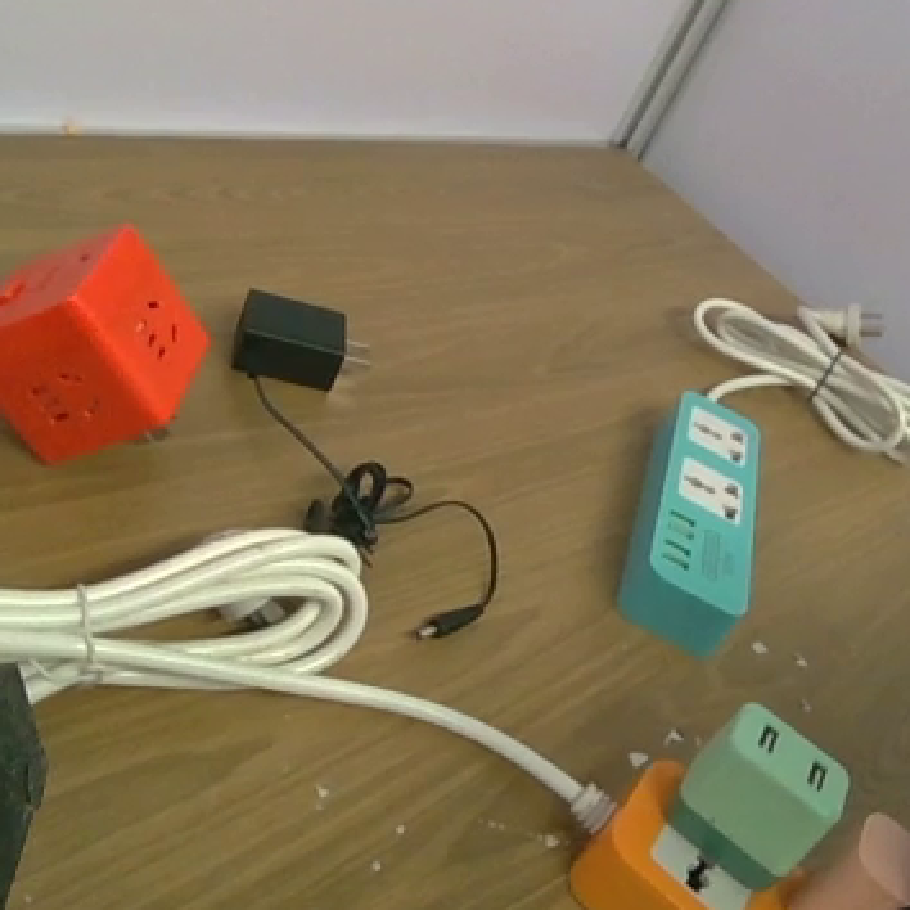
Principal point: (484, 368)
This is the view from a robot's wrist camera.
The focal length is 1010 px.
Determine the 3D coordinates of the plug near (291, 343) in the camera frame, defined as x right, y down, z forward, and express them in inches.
-3.5, -0.4, 18.3
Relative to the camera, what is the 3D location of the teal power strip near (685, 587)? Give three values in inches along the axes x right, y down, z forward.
3.4, 3.7, 17.0
